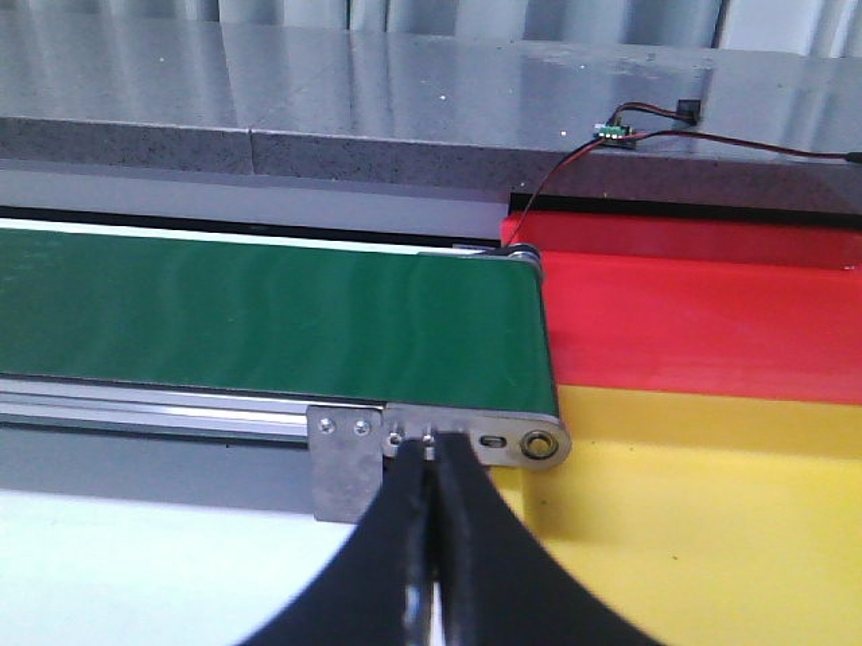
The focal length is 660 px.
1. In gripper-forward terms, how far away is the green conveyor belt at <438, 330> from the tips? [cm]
22.1cm
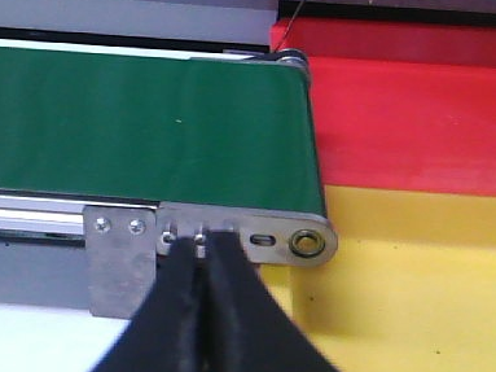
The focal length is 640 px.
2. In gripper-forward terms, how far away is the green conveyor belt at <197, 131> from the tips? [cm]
22.0cm
